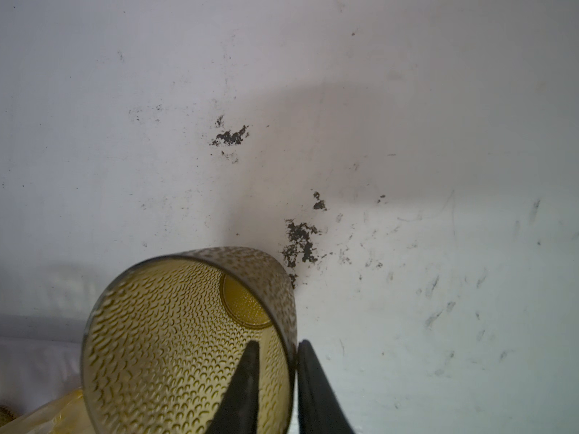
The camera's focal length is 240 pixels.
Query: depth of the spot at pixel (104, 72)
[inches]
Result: Close to 7.5 inches.
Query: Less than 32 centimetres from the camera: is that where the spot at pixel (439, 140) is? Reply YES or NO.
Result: YES.
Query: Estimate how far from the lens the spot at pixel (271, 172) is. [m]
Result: It's roughly 0.174 metres from the lens.
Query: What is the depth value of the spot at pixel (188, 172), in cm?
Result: It's roughly 18.2 centimetres from the lens.
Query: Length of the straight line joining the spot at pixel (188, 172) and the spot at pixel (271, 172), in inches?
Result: It comes to 2.5 inches.
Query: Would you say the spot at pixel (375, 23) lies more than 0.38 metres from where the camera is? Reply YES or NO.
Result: NO.
